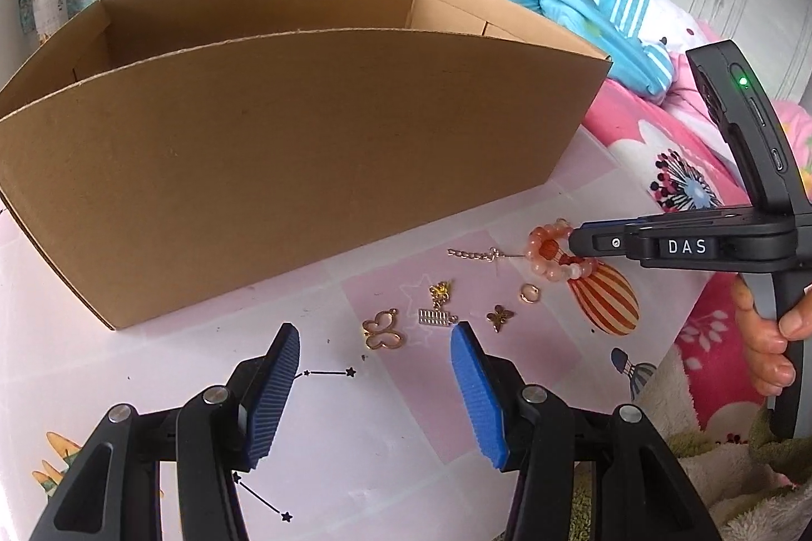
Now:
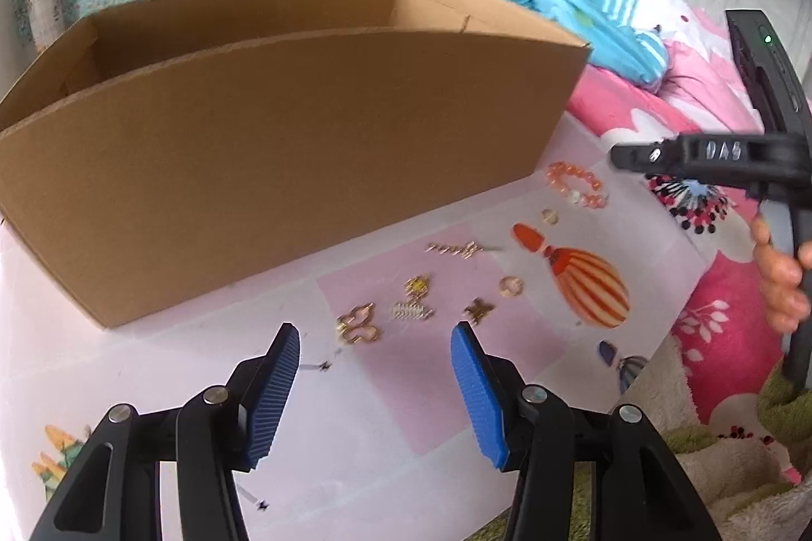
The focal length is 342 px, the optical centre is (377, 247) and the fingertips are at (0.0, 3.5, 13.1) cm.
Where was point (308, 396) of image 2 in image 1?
[334, 403]
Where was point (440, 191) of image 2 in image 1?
[462, 196]
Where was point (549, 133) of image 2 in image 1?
[566, 142]
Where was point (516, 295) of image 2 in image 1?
[535, 302]
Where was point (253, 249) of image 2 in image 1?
[278, 250]
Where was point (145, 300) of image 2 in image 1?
[158, 300]
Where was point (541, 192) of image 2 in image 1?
[556, 200]
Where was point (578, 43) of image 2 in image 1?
[600, 55]
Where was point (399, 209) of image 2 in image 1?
[421, 213]
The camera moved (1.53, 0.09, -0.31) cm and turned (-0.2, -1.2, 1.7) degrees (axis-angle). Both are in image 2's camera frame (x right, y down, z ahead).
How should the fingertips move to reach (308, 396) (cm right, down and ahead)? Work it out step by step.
Match in image 1: (334, 403)
Lens distortion: small
Without the rotation = (334, 403) rotated by (0.2, 1.2, -1.7) degrees = (346, 402)
Shift in x = 346 − 308 = 38 px
Pixels from centre = 346 − 377 = -31 px
Depth = (focal length × move right − pixels from centre × move ahead) / shift = (342 × 1.53 − (-31) × (-0.31)) / 38 = (523.26 − 9.61) / 38 = 513.65 / 38 = 13.5 cm
Right of the camera ≈ -2.9 cm
Down from the camera ≈ 6.4 cm
Offset = (right, down, depth) − fingertips = (-2.9, 6.4, 13.5) − (0.0, 3.5, 13.1) = (-2.9, 2.9, 0.4) cm
Would the fingertips close on that exact spot? no
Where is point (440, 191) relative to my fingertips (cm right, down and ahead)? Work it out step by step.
Match in image 1: (462, 196)
Lens distortion: small
Without the rotation = (462, 196) rotated by (0.2, 1.2, -1.7) degrees = (468, 192)
Shift in x = 468 − 440 = 28 px
Pixels from centre = 468 − 377 = 91 px
Depth = (focal length × move right − pixels from centre × move ahead) / shift = (342 × 1.53 − 91 × (-0.31)) / 28 = (523.26 − (-28.21)) / 28 = 551.47 / 28 = 19.7 cm
Right of the camera = (x − centre x) × depth / focal length = (440 − 377) × 19.7 / 342 = 3.6 cm
Down from the camera = (y − centre y) × depth / focal length = (191 − 247) × 19.7 / 342 = -3.2 cm
Offset = (right, down, depth) − fingertips = (3.6, -3.2, 19.7) − (0.0, 3.5, 13.1) = (3.6, -6.7, 6.6) cm
Would the fingertips close on that exact spot? no
